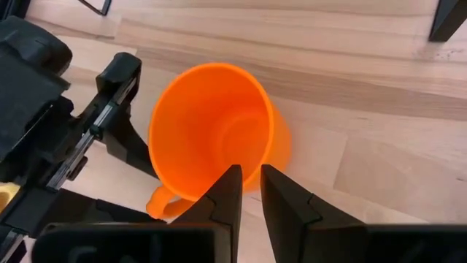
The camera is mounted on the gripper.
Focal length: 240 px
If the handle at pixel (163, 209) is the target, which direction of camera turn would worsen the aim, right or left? right
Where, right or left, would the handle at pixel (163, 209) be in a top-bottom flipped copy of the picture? left
